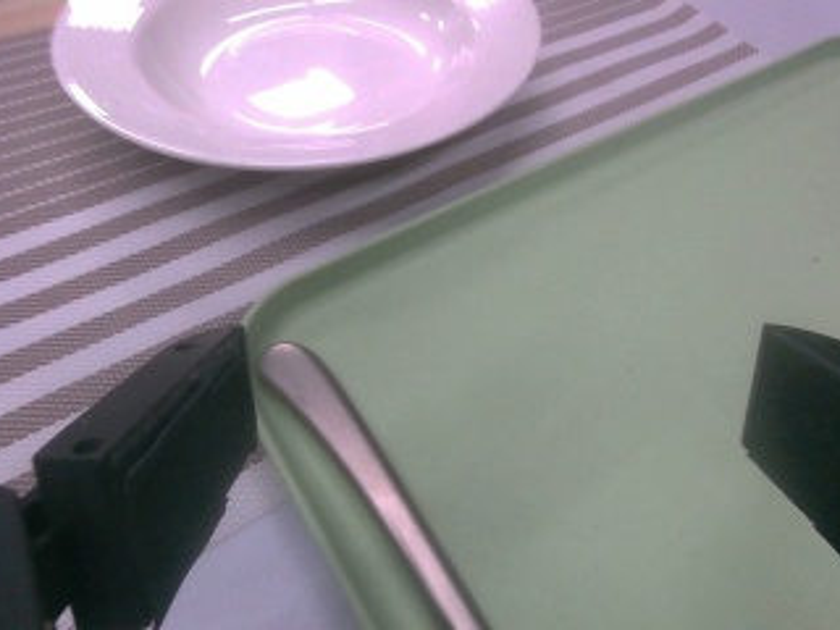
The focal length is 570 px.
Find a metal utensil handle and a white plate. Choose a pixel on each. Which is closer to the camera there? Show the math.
Metal utensil handle: at (300, 376), depth: about 18.4 cm
White plate: at (250, 85), depth: about 27.0 cm
Compare the depths: 18.4 < 27.0
Closer to the camera: metal utensil handle
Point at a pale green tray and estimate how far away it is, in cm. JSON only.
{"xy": [531, 334], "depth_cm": 19.9}
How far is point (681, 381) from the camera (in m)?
0.192
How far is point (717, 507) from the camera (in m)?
0.169
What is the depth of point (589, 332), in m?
0.201
